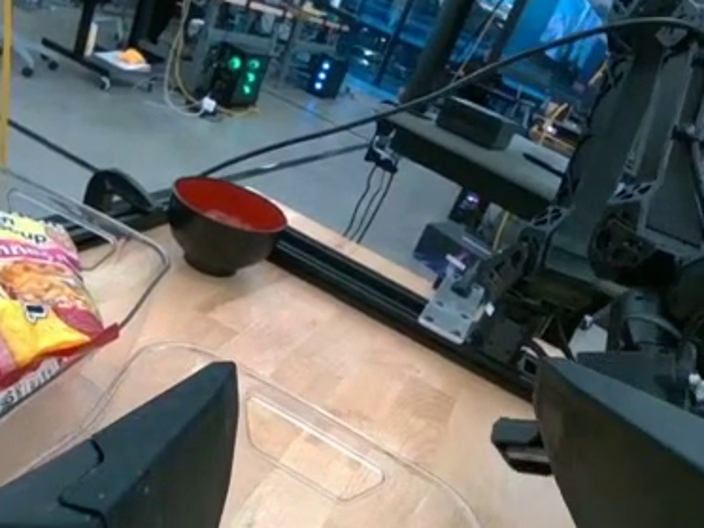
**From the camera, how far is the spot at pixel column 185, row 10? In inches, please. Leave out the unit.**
161.9

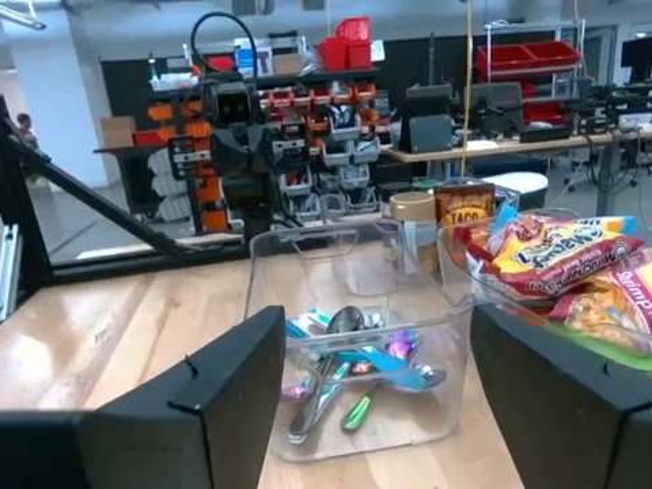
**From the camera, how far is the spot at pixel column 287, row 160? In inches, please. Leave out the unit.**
24.2

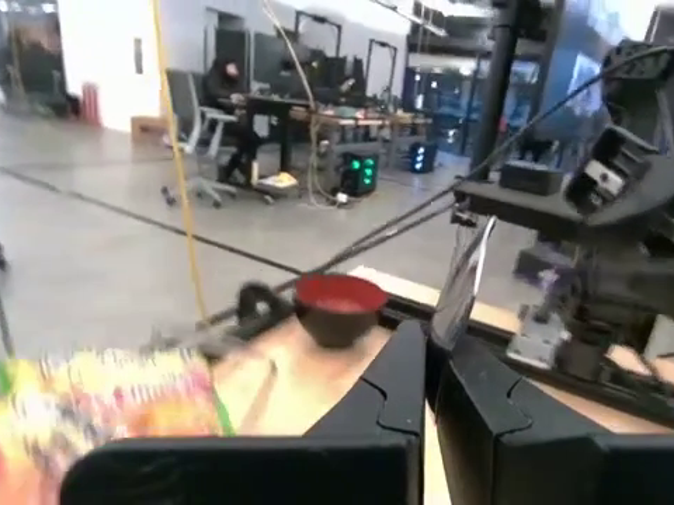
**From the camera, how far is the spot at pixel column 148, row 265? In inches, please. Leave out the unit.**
111.6

